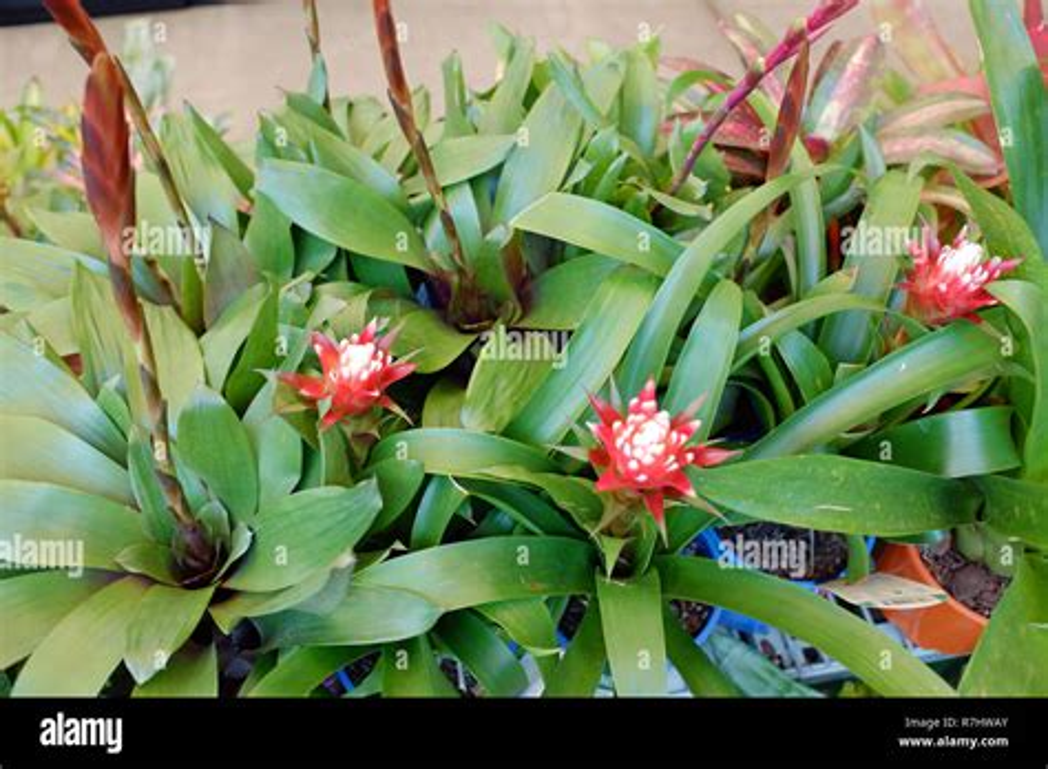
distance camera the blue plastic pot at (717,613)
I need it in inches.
42.4 inches
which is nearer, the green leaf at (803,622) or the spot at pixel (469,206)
The green leaf at (803,622)
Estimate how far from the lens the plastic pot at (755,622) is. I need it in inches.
42.8 inches
